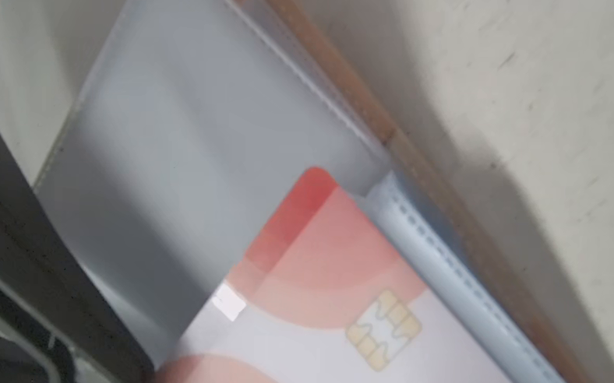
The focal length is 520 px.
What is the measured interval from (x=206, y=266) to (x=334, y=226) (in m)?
0.04

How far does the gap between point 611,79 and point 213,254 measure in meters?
0.08

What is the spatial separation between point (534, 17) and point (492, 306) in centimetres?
4.8

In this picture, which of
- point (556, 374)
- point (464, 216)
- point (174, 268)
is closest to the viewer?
point (556, 374)

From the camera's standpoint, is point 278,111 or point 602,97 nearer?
point 602,97

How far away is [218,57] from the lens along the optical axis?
0.12m

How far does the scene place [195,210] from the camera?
12.3cm

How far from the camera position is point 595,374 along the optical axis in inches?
3.06

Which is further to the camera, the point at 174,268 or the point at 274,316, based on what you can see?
the point at 174,268

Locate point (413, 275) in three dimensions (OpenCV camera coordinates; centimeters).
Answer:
(1.8, 1.3, 8.6)

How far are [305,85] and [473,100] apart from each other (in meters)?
0.03

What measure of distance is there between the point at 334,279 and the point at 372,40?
0.165 feet

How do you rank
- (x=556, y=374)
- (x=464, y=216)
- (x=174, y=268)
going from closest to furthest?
(x=556, y=374) → (x=464, y=216) → (x=174, y=268)

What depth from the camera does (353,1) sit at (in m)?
0.12

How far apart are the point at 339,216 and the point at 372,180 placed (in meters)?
0.02

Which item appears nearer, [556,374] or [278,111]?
[556,374]

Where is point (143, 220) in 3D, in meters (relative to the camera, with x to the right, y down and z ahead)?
(-0.040, 0.008, 0.129)

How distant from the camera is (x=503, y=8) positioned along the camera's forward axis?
3.97 inches

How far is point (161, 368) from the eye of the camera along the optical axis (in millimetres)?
108

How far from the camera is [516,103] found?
0.10 metres

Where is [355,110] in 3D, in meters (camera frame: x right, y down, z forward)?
(0.010, -0.015, 0.113)

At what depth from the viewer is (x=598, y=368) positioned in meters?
0.08

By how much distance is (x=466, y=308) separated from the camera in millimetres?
83
